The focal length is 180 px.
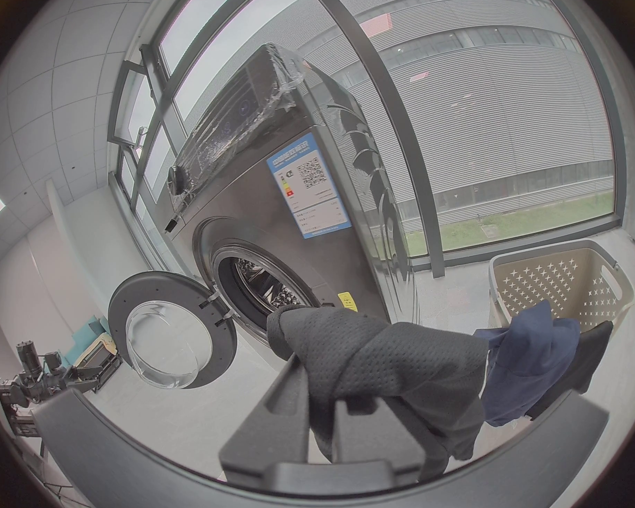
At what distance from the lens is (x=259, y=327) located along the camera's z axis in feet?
1.682

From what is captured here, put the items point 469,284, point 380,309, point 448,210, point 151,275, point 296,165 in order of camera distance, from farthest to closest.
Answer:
point 448,210 → point 469,284 → point 151,275 → point 380,309 → point 296,165

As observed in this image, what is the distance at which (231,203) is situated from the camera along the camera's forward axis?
0.258 meters

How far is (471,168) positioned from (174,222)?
1.180m

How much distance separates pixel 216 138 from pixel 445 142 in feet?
3.037

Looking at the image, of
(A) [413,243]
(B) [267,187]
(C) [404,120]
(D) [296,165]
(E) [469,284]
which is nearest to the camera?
(D) [296,165]

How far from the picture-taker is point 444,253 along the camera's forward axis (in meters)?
0.883

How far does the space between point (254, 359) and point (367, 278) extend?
939mm

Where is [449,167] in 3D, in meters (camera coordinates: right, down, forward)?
(0.631, -0.412, 0.691)

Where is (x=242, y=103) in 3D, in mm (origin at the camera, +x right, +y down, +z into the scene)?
(-86, -173, 158)

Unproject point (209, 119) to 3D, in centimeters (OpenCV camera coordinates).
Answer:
(-15.2, -19.0, 19.2)

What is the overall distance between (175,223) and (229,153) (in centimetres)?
32.8

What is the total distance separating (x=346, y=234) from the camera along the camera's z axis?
0.205 metres

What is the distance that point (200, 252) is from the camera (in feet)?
1.373

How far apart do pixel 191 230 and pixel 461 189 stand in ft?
3.598

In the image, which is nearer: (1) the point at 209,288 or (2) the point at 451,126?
(1) the point at 209,288

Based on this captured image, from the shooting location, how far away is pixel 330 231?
212mm

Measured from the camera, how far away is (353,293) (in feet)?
0.827

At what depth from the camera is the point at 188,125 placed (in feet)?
3.673

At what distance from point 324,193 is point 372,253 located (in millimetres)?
93

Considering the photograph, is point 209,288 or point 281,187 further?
point 209,288

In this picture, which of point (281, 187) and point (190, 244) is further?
point (190, 244)

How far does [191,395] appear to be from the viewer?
0.746 meters
